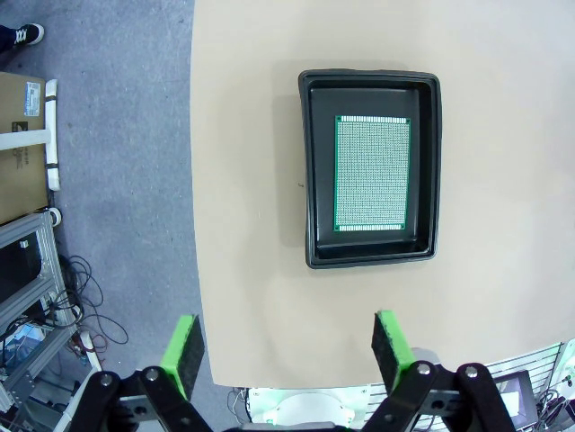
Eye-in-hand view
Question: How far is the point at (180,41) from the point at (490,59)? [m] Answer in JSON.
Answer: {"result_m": 1.116}

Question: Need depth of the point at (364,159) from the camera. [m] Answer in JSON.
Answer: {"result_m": 0.320}

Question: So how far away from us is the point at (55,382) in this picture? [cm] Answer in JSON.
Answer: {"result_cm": 159.1}

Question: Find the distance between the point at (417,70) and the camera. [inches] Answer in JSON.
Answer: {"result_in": 11.7}

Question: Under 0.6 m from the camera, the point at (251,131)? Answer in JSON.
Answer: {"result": true}

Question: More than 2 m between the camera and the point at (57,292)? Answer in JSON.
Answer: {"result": false}

